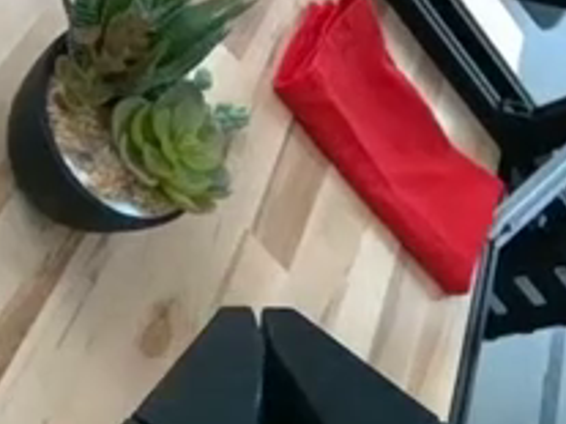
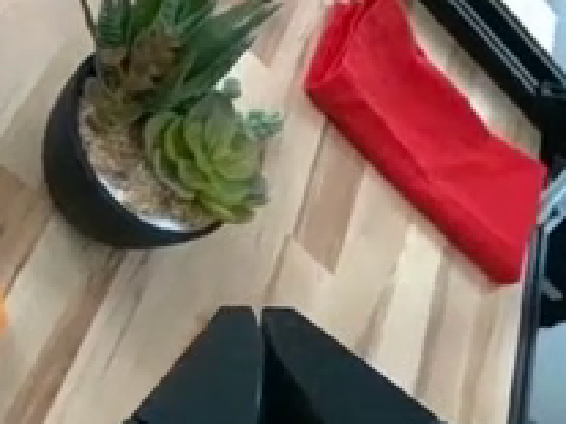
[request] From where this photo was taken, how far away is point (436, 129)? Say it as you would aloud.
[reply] Six hundred ninety-two millimetres
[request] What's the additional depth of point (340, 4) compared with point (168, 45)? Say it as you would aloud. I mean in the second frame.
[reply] Two hundred eighty-nine millimetres
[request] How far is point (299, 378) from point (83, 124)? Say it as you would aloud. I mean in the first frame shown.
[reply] Three hundred thirty-two millimetres
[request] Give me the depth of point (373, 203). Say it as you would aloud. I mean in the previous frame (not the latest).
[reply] Six hundred fifty-eight millimetres
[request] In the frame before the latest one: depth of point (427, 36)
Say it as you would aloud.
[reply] Seven hundred eighty-eight millimetres
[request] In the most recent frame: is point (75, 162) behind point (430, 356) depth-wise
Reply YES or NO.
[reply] NO
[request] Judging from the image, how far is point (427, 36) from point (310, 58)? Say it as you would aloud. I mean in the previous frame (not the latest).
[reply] Two hundred seven millimetres
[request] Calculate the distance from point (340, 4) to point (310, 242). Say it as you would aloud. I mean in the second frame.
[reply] Two hundred six millimetres
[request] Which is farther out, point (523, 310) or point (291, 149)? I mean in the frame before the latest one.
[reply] Point (523, 310)
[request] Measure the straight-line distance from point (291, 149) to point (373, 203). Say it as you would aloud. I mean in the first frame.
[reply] Eighty-six millimetres
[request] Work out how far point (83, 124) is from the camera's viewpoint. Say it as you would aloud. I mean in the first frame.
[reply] Three hundred ninety-nine millimetres
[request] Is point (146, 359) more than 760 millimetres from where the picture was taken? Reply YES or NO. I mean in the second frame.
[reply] NO
